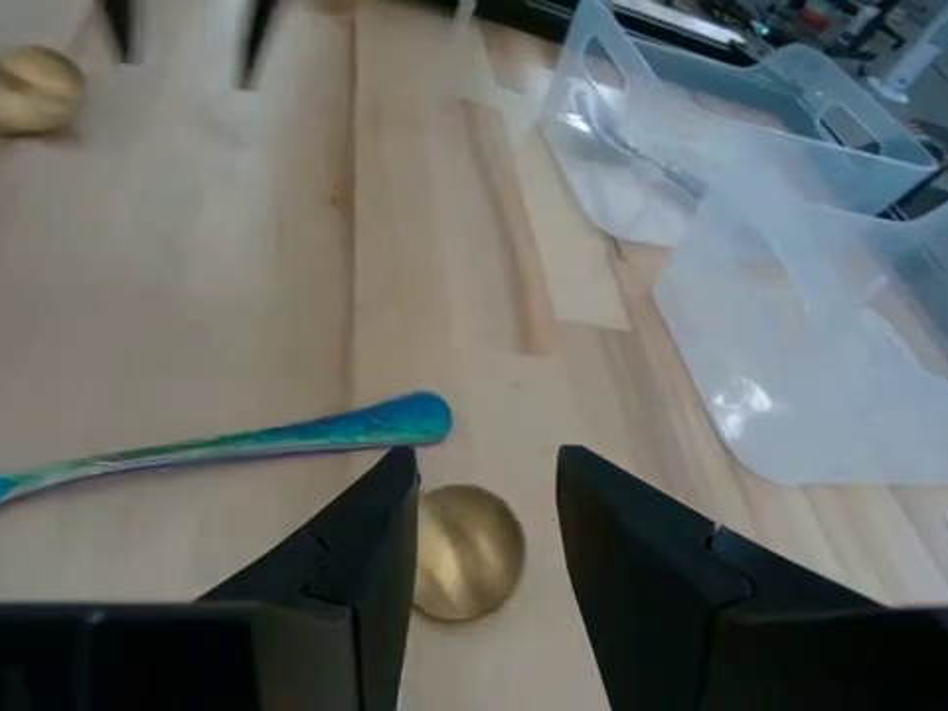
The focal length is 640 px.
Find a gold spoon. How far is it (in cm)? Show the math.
Location: (469, 573)
Opposite edges: (470, 486), (470, 619)
Span in pixels = 619 - 486 = 133 px
Real span ≈ 3.8 cm
Distance from the camera = focal length · real span / span in pixels = 640 · 3.8 / 133 = 18.3 cm
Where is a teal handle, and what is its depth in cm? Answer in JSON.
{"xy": [411, 417], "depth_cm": 22.9}
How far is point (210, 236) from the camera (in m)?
0.26
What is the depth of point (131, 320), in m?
0.22
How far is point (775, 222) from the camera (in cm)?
27.4
